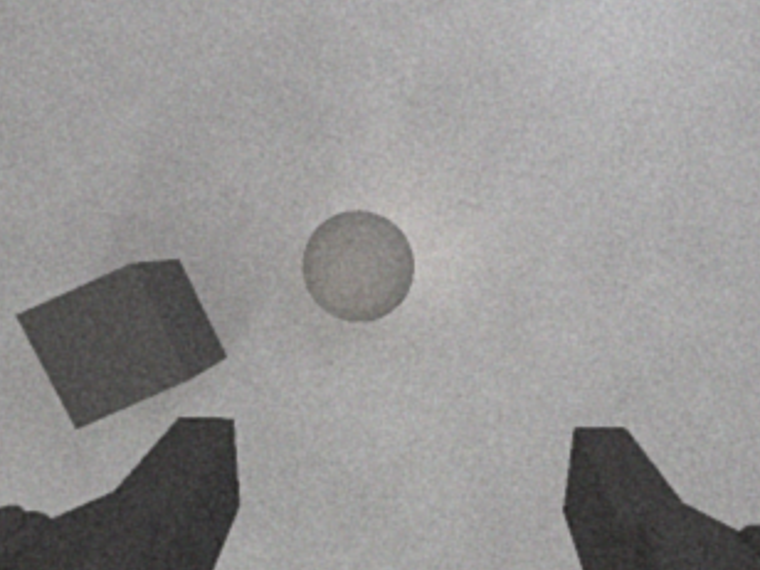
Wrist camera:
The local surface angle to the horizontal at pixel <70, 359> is 0°.
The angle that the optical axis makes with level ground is 84°.
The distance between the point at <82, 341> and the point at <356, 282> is 5 inches.
